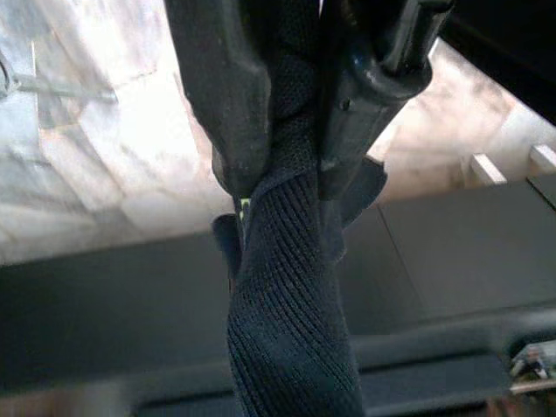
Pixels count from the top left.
Question: So how far away from us is the surface at [83, 78] in this picture?
Answer: around 789 mm

Question: How much farther into the scene does the surface at [503, 173] lie than the surface at [285, 258]?
Answer: around 1061 mm

Question: What depth would a depth sensor at the camera report for the surface at [140, 205]?
Answer: around 1069 mm

